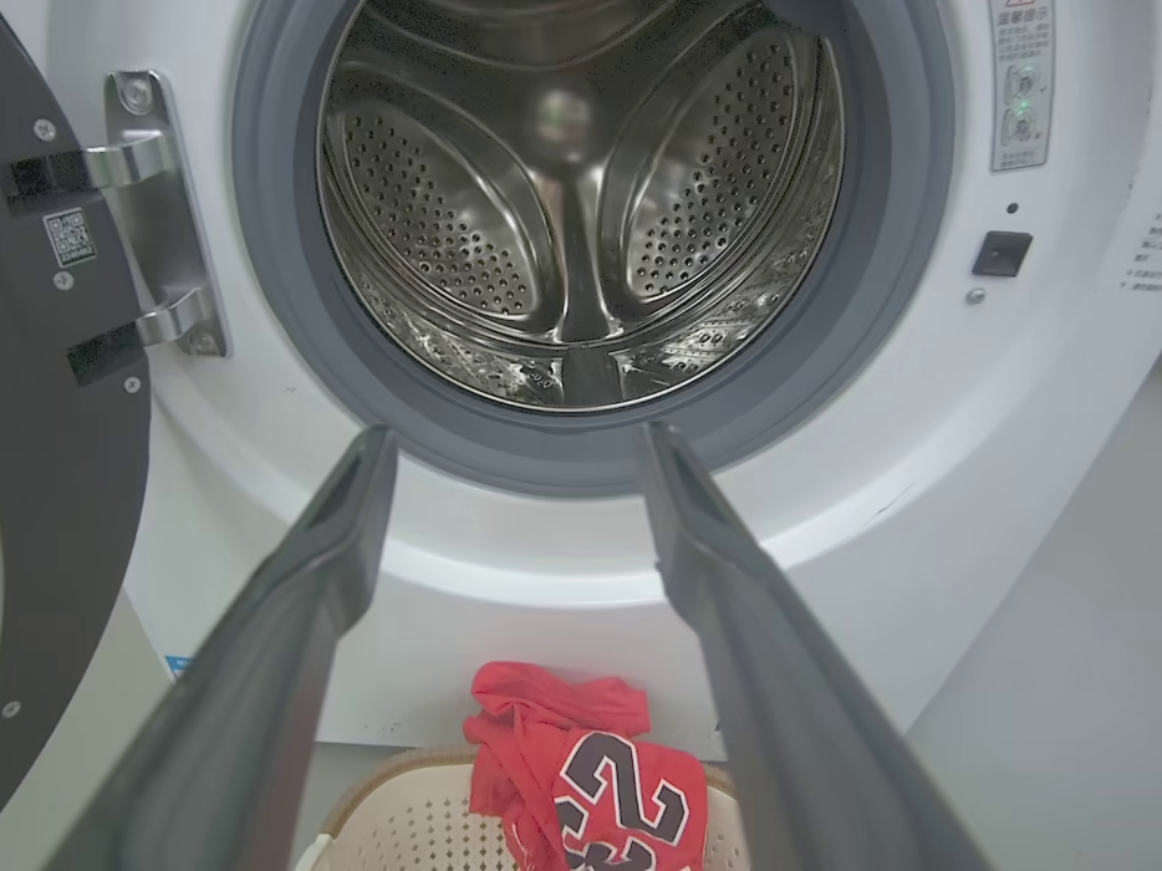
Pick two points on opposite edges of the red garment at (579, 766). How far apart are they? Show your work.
True size ≈ 15.3 cm
Edge pixels: (474, 766), (702, 766)
Apparent size = 702 - 474 = 228 px
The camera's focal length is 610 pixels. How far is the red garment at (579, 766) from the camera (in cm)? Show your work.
Depth = focal length × true size / apparent size = 610 × 15.3 / 228 = 40.9 cm
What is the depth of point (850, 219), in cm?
32.4
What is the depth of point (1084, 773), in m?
0.545
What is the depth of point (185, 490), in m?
0.376
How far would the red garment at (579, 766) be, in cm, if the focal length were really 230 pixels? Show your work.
Depth = focal length × true size / apparent size = 230 × 15.3 / 228 = 15.4 cm
